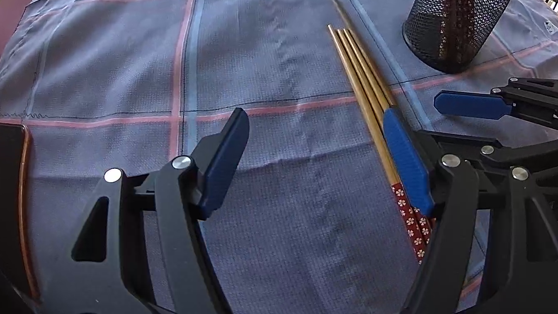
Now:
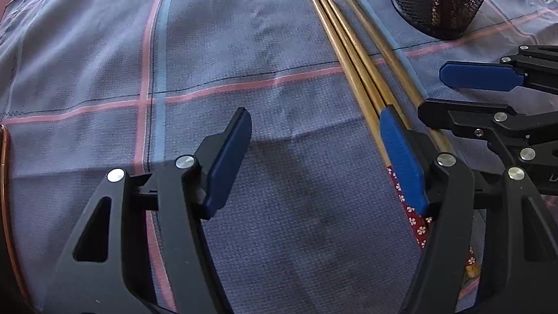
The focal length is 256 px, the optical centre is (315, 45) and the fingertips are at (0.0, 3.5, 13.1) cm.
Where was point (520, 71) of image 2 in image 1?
[509, 102]
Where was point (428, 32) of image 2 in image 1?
[434, 66]
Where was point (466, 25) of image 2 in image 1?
[470, 59]
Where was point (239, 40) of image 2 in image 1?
[265, 68]
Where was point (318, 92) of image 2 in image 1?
[335, 118]
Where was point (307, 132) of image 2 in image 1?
[324, 153]
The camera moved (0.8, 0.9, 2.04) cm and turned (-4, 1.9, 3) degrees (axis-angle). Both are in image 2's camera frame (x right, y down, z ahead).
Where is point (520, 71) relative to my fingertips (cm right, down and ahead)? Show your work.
Same point in image 1: (509, 102)
Lens distortion: too large to triangulate
Depth by eye ≈ 12.6 cm
Right of the camera ≈ 13.3 cm
Down from the camera ≈ 1.7 cm
From the fingertips = (right, down, depth) - fingertips = (13.3, 1.7, 12.6) - (0.0, 3.5, 13.1) = (13.3, -1.8, -0.5) cm
Between the fingers? no
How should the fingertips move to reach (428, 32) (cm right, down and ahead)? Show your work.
Same point in image 1: (434, 66)
Lens distortion: too large to triangulate
Depth by eye ≈ 19.6 cm
Right of the camera ≈ 9.2 cm
Down from the camera ≈ -1.1 cm
From the fingertips = (right, down, depth) - fingertips = (9.2, -1.1, 19.6) - (0.0, 3.5, 13.1) = (9.2, -4.6, 6.5) cm
Between the fingers? no
